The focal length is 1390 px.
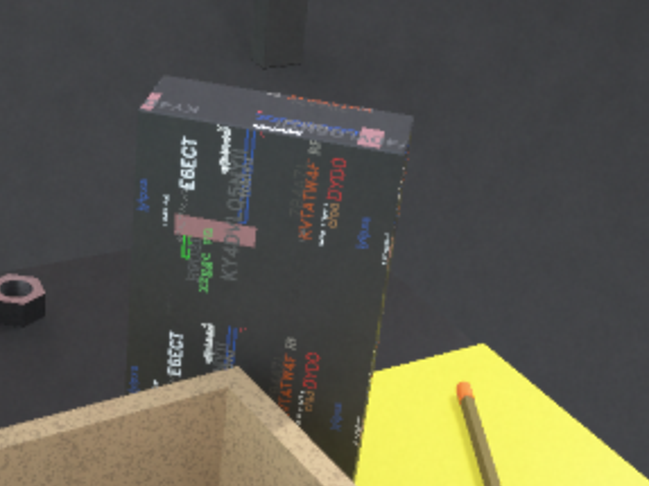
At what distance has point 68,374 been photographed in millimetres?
641

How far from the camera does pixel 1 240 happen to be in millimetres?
2332

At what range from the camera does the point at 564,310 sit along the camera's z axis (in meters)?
2.34

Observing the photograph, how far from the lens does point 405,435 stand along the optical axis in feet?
2.06

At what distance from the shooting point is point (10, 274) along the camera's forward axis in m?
0.69

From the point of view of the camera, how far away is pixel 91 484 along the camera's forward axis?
49.8cm

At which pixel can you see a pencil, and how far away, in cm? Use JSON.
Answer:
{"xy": [487, 471], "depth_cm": 59.8}

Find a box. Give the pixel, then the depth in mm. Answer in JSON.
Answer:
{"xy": [265, 247], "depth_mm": 507}

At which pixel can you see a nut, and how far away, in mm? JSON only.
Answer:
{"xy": [16, 299], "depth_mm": 668}
